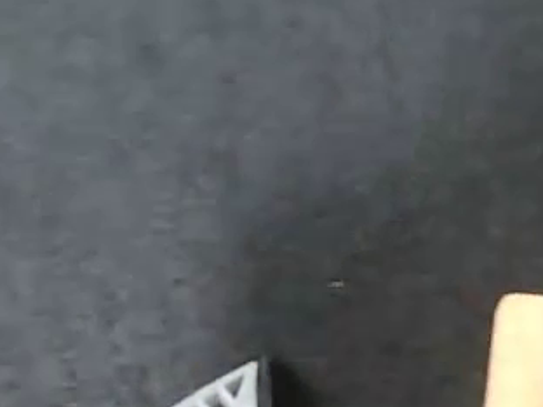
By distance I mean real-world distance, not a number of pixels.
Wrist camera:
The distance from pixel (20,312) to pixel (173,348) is 0.9 inches.
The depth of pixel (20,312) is 4.5 inches.
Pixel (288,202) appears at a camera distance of 4.3 inches.
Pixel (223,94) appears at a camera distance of 4.2 inches.
